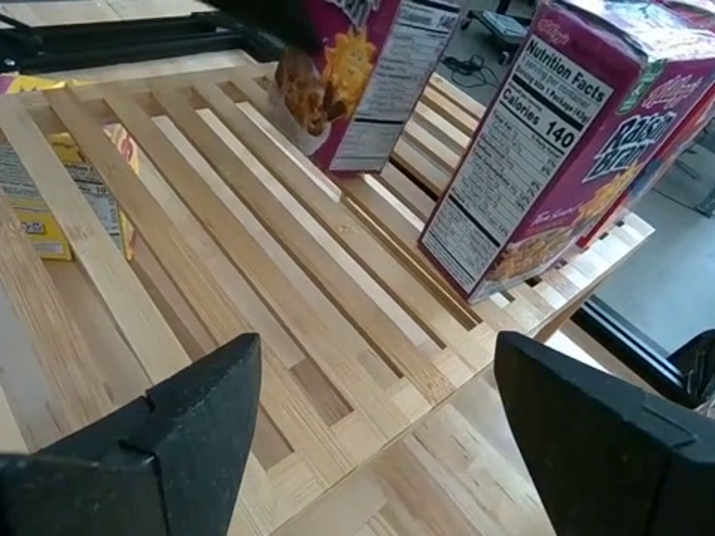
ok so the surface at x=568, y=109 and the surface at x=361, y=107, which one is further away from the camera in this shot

I'd go with the surface at x=361, y=107.

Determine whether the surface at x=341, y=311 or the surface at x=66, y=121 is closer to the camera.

The surface at x=341, y=311, I think.

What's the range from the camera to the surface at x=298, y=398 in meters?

0.173m, roughly.

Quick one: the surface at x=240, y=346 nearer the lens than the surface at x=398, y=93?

Yep.

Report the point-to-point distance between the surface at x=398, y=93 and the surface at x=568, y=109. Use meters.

Around 0.098m.

